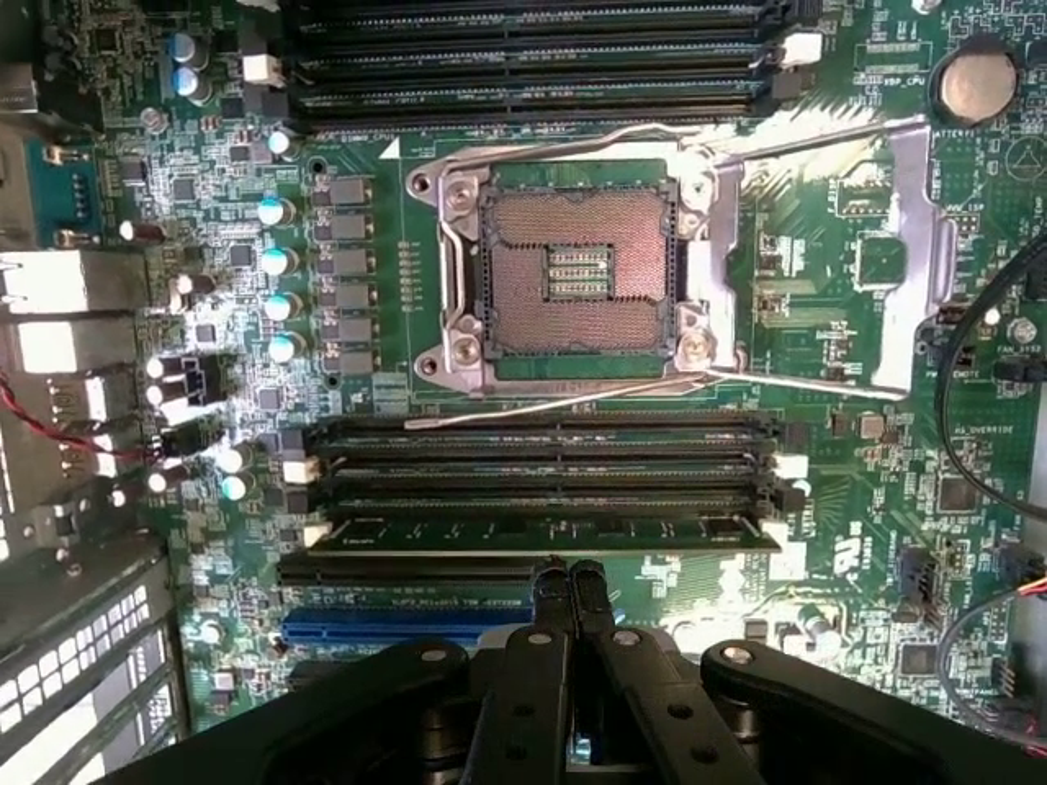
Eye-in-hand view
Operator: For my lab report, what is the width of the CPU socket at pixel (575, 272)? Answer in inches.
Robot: 2.3 in
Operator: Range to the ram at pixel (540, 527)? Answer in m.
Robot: 0.198 m
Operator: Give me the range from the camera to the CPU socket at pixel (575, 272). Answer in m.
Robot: 0.195 m
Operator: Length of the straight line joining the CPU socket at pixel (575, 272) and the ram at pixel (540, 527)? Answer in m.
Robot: 0.079 m
